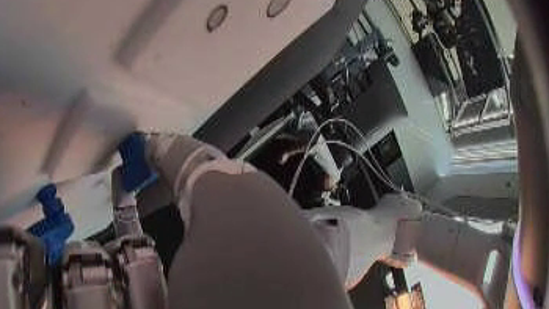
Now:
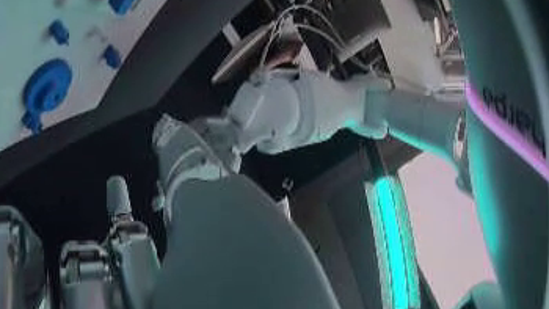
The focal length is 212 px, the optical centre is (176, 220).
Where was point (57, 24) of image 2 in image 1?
[47, 190]
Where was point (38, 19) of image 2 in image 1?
[14, 193]
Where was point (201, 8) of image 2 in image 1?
[232, 126]
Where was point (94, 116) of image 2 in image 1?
[104, 231]
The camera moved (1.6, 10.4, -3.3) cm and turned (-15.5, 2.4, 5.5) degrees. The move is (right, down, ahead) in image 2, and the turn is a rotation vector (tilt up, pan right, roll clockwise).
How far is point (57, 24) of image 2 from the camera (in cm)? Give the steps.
Match in image 1: (47, 190)
Lens distortion: too large to triangulate
Depth by eye ≈ 14.2 cm
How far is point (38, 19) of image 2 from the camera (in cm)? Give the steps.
Match in image 1: (14, 193)
Lens distortion: too large to triangulate
Depth by eye ≈ 12.3 cm
